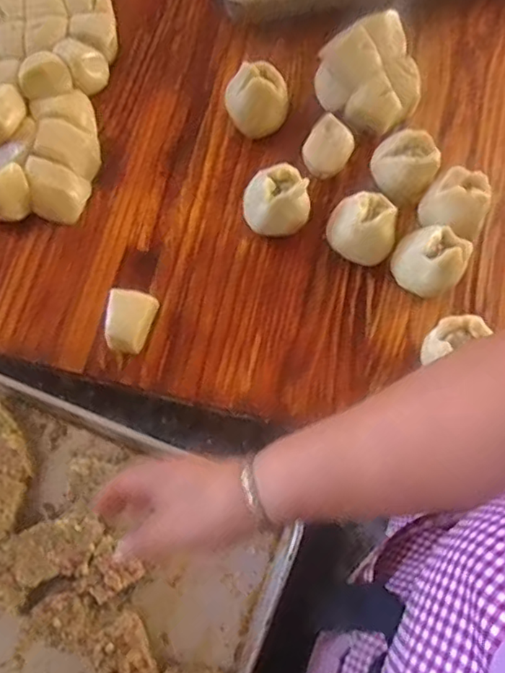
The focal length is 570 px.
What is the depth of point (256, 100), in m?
0.666
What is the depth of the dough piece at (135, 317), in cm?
62.2
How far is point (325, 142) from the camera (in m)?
0.676
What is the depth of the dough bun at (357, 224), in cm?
64.9
